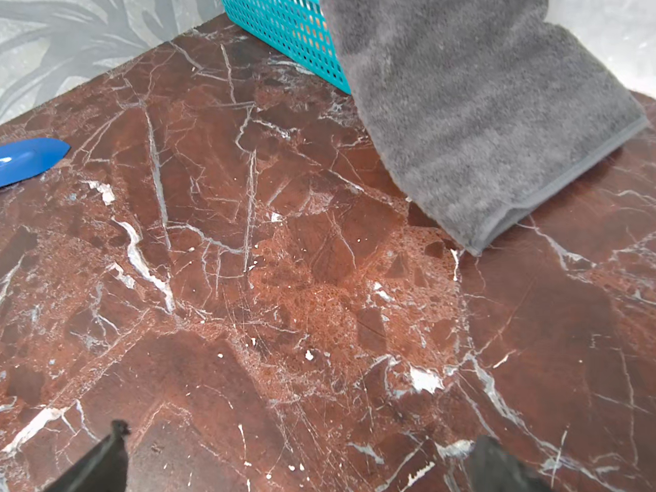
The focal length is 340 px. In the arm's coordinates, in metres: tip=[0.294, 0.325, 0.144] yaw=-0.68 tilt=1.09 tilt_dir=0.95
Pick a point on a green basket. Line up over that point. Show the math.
Green basket: pixel (271, 3)
Spot straight below the gripper: (317, 486)
Error right in the picture ≈ -0.026 m
Error up in the picture ≈ 0.430 m
Picture right, in the arm's axes = (cos(yaw), sin(yaw)) = (cos(-0.68), sin(-0.68)) = (0.778, -0.629)
Picture up, in the arm's axes = (-sin(yaw), cos(yaw)) = (0.629, 0.778)
Move = error right × picture right + error up × picture up = -0.026 × (0.778, -0.629) + 0.430 × (0.629, 0.778) = (0.250, 0.351) m
Target = tip + move = (0.294, 0.325) + (0.250, 0.351) = (0.544, 0.676) m
Length of the move = √(0.250² + 0.351²) = 0.431 m
Lined up before the move (within 0.02 m)? 0.431 ≥ 0.02, so no
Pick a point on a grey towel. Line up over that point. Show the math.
Grey towel: pixel (494, 109)
Spot straight below the gripper: (317, 486)
Error right in the picture ≈ 0.166 m
Error up in the picture ≈ 0.248 m
Picture right, in the arm's axes = (cos(yaw), sin(yaw)) = (cos(-0.68), sin(-0.68)) = (0.778, -0.629)
Picture up, in the arm's axes = (-sin(yaw), cos(yaw)) = (0.629, 0.778)
Move = error right × picture right + error up × picture up = 0.166 × (0.778, -0.629) + 0.248 × (0.629, 0.778) = (0.285, 0.089) m
Target = tip + move = (0.294, 0.325) + (0.285, 0.089) = (0.579, 0.414) m
Length of the move = √(0.285² + 0.089²) = 0.299 m
Lined up before the move (within 0.02 m)? 0.299 ≥ 0.02, so no
